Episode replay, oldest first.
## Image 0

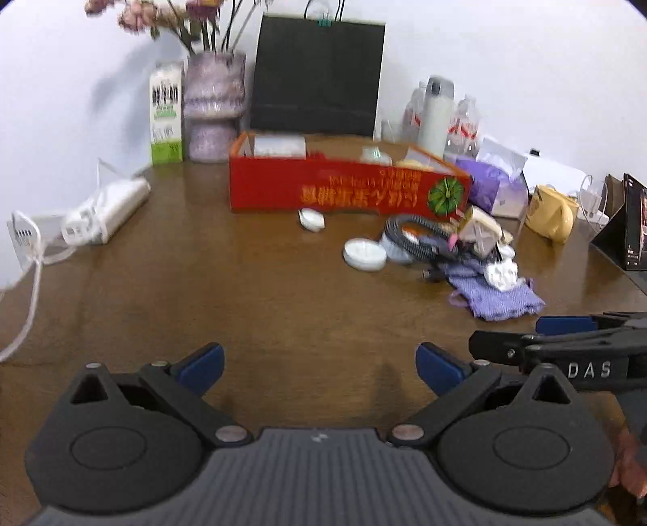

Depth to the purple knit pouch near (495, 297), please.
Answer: 24.0 centimetres
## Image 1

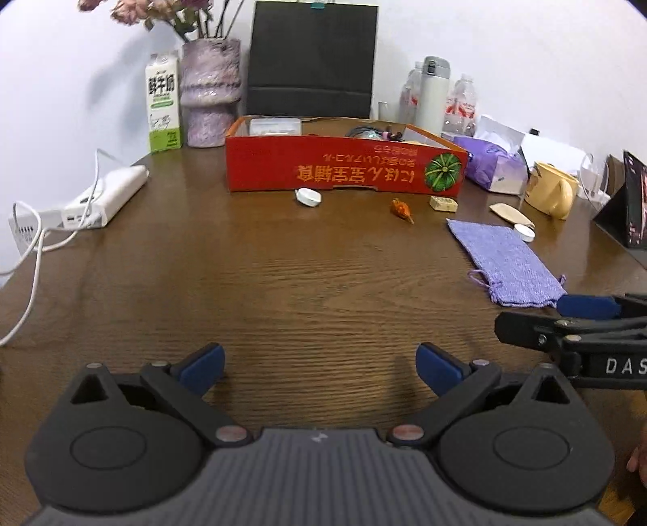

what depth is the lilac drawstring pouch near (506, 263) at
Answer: 24.9 centimetres
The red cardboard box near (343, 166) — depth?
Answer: 35.2 centimetres
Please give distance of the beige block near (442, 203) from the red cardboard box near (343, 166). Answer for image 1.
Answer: 13.0 centimetres
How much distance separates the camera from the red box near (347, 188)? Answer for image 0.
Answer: 35.6 centimetres
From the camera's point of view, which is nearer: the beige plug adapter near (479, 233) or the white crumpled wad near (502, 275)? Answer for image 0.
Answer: The white crumpled wad
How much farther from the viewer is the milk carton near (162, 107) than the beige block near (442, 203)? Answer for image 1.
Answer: 16.3 centimetres
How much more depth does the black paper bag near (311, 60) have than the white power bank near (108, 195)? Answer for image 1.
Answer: 20.8 centimetres
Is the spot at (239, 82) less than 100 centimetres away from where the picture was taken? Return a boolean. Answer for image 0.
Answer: True
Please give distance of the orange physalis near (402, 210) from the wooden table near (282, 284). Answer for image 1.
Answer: 17.0 centimetres
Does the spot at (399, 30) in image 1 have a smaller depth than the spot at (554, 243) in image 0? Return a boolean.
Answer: False
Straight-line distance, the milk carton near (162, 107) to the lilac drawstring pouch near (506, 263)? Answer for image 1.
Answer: 66.4 centimetres
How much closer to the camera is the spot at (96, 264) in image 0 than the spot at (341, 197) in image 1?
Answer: 11.6 centimetres
